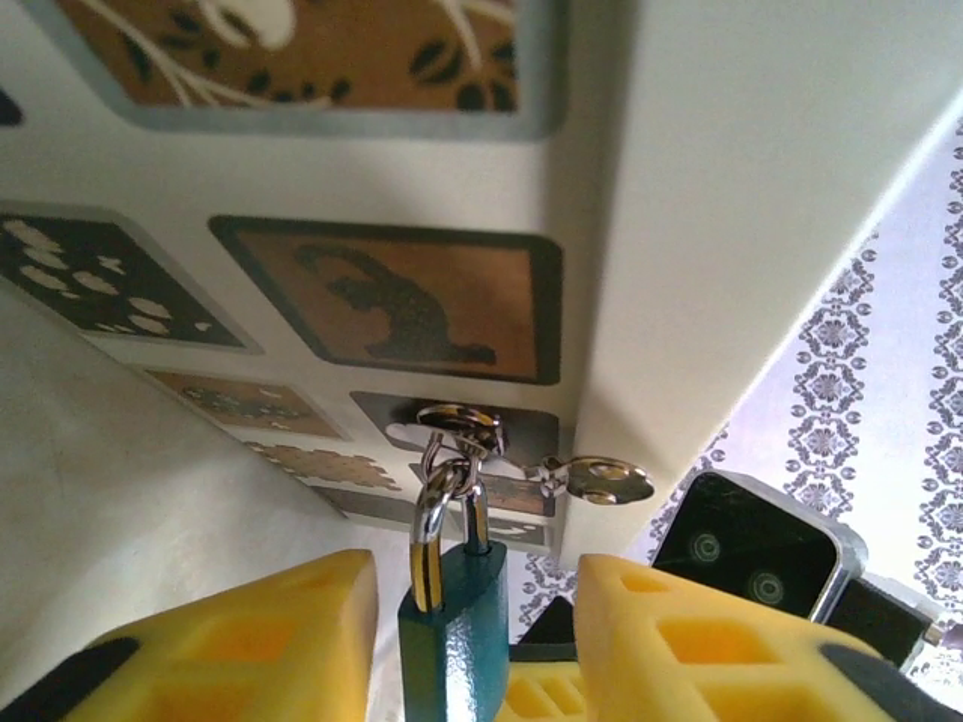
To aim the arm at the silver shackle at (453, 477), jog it 0.3 cm left and 2.0 cm up.
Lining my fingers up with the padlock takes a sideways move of 0.3 cm left.
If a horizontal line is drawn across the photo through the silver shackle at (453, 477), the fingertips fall below it.
